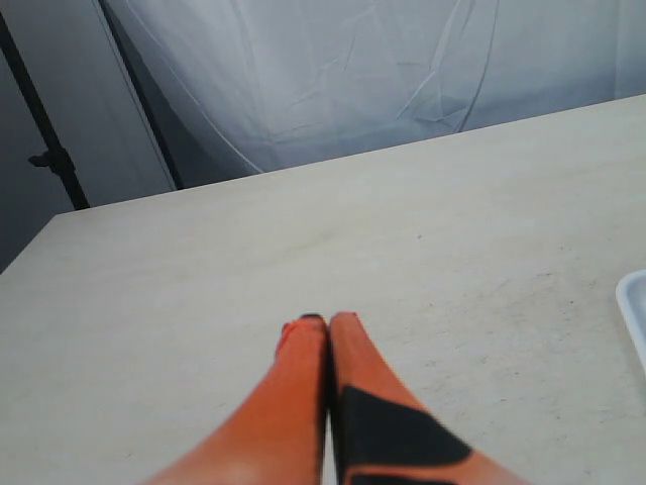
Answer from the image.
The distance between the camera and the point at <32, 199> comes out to ninety-eight centimetres.
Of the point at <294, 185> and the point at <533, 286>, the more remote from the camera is the point at <294, 185>.
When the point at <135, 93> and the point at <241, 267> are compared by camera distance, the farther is the point at <135, 93>.
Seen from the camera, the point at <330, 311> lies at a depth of forty-three centimetres.
